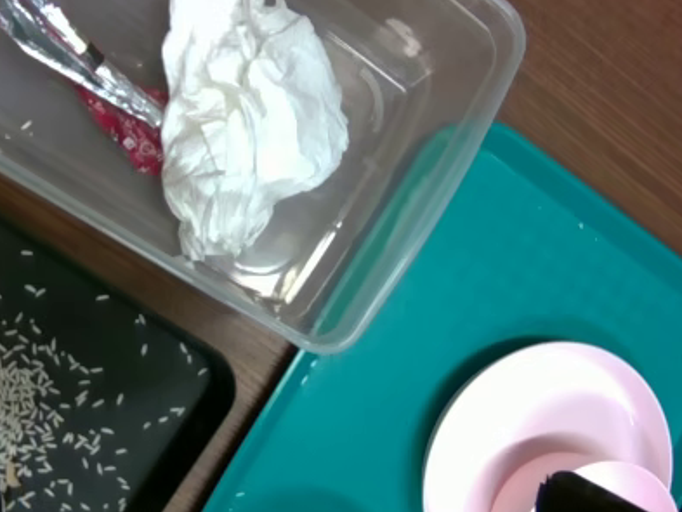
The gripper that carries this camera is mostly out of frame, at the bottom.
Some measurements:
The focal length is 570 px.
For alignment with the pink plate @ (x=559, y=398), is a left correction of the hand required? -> no
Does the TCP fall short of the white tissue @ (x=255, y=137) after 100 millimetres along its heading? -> yes
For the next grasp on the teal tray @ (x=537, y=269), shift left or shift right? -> right
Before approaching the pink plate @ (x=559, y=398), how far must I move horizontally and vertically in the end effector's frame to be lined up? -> right 19.8 centimetres; down 16.0 centimetres
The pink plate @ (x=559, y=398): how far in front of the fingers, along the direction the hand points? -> 24.4 centimetres
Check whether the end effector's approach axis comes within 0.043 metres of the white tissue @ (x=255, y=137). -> yes
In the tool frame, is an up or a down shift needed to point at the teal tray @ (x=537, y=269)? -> down
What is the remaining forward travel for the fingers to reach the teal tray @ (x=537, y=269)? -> 28.3 centimetres
